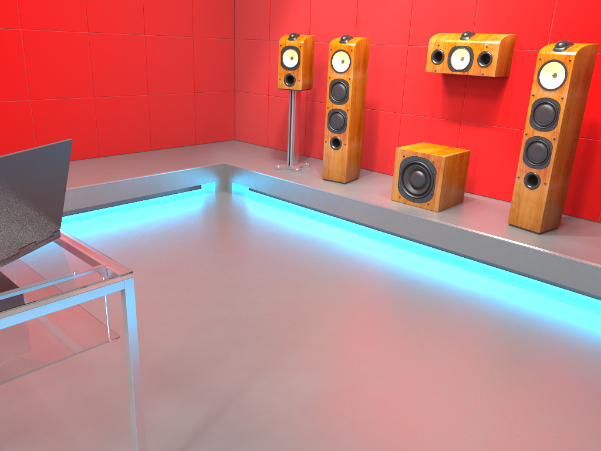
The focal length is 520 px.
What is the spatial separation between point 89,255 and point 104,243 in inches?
80.4

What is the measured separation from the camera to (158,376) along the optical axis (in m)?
2.00

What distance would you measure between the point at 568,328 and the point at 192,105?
3.79m

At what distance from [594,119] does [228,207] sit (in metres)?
2.58

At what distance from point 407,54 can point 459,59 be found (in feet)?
1.86

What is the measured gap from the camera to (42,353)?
4.23 feet

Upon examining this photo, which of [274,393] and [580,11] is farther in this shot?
[580,11]

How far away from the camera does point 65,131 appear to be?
4173 millimetres

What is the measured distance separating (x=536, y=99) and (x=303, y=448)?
7.38 feet

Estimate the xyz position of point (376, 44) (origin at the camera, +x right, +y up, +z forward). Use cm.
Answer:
(59, 142, 407)

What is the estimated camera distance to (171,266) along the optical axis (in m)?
2.98

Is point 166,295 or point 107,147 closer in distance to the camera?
point 166,295

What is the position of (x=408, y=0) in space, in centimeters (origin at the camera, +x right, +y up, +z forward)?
(79, 164, 381)

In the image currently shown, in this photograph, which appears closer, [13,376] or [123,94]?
[13,376]

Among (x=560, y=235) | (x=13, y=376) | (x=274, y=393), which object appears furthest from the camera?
(x=560, y=235)

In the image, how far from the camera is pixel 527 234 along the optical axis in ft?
9.79

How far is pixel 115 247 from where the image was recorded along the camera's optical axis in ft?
10.5

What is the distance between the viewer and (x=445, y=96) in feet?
12.4

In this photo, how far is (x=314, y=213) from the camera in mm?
4018

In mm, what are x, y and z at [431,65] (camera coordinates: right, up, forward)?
(893, 1089, 3544)

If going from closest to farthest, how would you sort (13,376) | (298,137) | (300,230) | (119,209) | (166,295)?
(13,376)
(166,295)
(300,230)
(119,209)
(298,137)

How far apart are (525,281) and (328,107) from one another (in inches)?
71.2

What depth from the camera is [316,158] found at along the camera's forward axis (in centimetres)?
476
